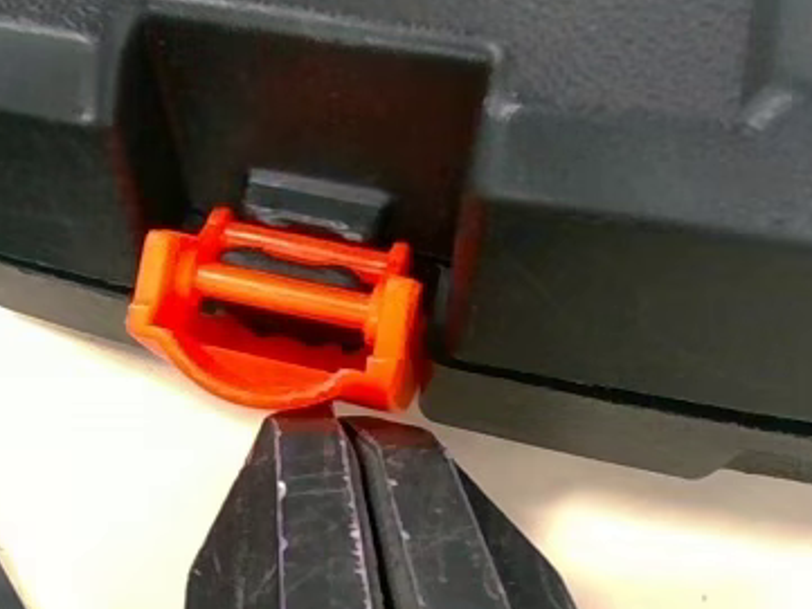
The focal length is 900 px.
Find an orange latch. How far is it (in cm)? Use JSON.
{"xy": [282, 315], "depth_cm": 9.0}
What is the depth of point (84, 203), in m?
0.096
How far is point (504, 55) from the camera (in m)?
0.077
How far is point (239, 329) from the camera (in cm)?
9.4
